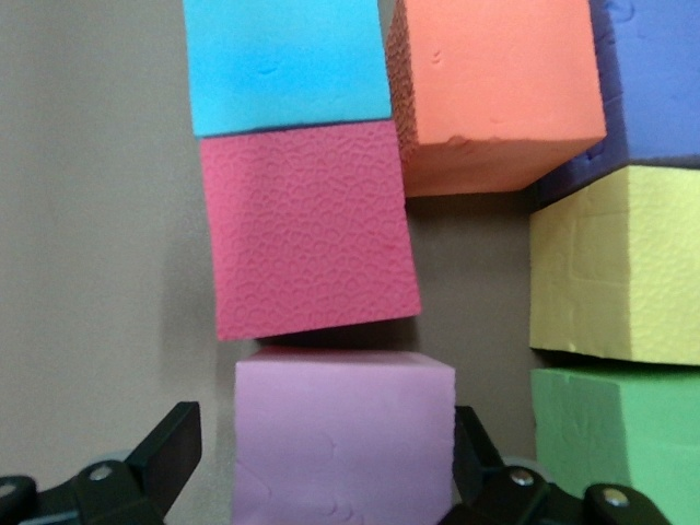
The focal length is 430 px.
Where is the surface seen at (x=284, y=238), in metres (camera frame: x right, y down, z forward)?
(-0.020, -0.008, 0.124)

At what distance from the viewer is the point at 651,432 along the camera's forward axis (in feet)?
0.41

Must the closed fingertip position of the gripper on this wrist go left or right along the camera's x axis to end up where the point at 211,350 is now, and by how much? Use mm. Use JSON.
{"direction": "left", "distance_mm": 49}

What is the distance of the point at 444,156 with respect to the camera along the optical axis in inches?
5.60

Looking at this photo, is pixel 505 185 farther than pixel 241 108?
Yes

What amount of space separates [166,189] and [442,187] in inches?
4.67

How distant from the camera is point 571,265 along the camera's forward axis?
15.7 centimetres

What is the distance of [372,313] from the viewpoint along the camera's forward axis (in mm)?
123

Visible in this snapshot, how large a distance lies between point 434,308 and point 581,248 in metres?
0.06

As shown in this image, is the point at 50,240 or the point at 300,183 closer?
the point at 300,183

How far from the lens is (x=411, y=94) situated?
134 millimetres

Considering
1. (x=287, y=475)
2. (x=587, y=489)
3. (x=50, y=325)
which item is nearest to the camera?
(x=587, y=489)

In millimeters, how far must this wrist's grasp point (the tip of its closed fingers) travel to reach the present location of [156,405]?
71

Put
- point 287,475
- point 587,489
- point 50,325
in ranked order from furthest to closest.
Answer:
point 50,325 → point 287,475 → point 587,489

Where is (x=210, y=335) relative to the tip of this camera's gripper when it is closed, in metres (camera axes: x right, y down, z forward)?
(-0.050, -0.034, 0.013)

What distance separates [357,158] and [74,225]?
0.13 meters

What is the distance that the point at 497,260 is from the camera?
18.9 centimetres

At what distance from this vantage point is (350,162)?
0.13 m

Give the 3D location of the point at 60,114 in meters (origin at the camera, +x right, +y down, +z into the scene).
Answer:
(-0.128, -0.067, 0.184)

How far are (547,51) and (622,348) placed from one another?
97mm

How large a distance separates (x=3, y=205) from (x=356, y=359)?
0.539 feet

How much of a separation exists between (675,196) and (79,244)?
221 mm

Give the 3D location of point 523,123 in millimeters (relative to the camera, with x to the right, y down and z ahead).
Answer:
(54, -45, 133)

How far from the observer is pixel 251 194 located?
0.12 m

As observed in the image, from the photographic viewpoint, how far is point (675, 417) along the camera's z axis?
126 mm

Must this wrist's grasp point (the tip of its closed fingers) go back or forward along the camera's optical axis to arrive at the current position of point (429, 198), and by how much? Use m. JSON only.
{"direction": "forward", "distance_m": 0.026}
